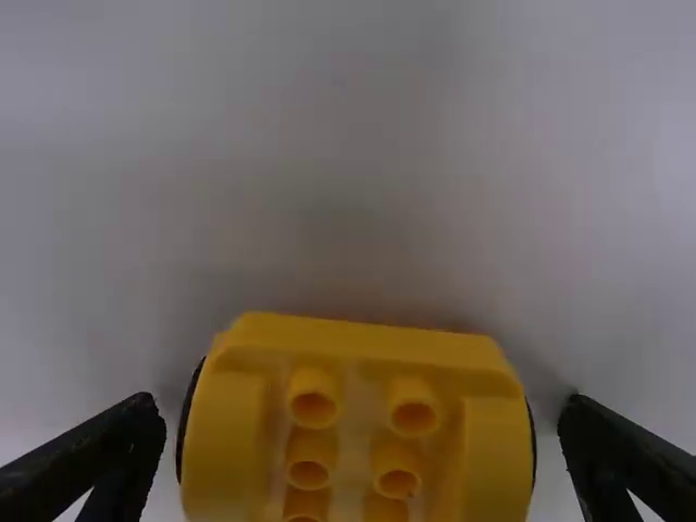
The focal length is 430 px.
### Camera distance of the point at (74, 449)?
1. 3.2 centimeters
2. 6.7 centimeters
2.

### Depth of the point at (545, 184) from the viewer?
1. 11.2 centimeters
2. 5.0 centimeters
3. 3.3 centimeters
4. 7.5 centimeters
4.

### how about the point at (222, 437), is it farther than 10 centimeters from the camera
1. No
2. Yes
1.

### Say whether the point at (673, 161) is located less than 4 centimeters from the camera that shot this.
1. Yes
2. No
2.

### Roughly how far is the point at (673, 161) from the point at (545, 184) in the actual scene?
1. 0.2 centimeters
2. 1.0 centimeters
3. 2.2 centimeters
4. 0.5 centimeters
3.

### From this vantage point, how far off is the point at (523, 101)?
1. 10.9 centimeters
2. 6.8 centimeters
2.

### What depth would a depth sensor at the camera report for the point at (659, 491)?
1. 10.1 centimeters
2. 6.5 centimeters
2.

